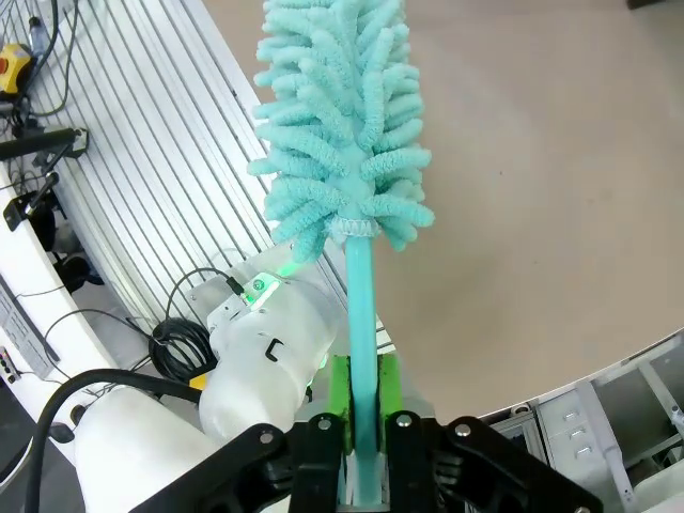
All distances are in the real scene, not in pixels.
As the crow flies, the point at (x=544, y=471) to the point at (x=426, y=141) is 32 centimeters.
Comparing the point at (x=89, y=76) with the point at (x=544, y=471), the nearer to the camera is the point at (x=544, y=471).
Measured from the camera, the point at (x=426, y=141) is 35 centimeters away.
Taking depth into account, the point at (x=494, y=326) and the point at (x=401, y=269) are 13 centimeters apart.
The range offset of the point at (x=312, y=270) beyond the point at (x=494, y=326) is 15 centimeters.
